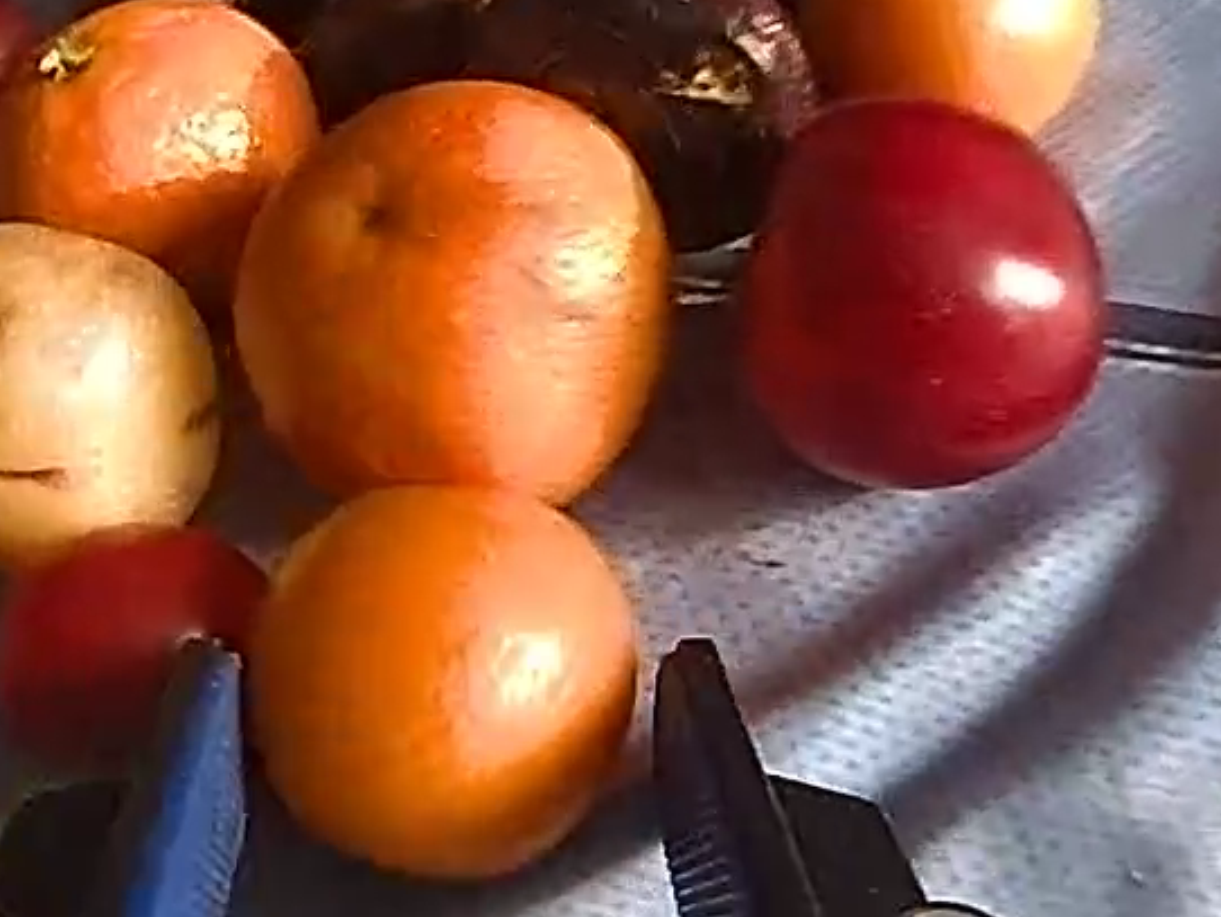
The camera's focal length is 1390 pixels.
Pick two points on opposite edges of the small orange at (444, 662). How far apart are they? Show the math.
True size ≈ 3.6 cm
Endpoints: (444, 485), (444, 882)
Size in pixels = 882 - 485 = 397 px
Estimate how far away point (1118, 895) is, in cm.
11.0
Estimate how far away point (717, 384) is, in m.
0.162
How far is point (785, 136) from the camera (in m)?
0.150
